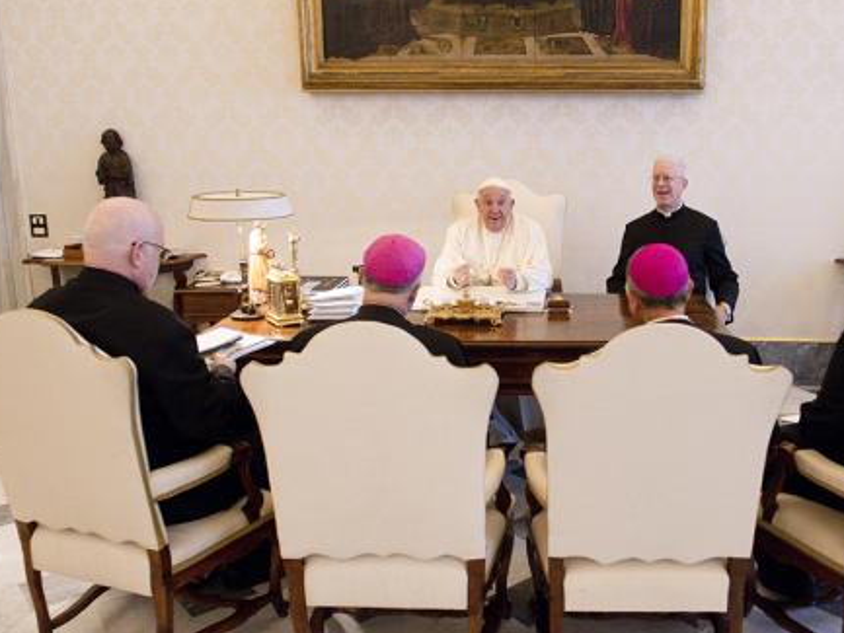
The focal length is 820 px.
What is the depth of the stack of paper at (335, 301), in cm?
348.6
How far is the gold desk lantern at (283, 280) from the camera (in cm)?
335.2
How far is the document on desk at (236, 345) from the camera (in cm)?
302.9
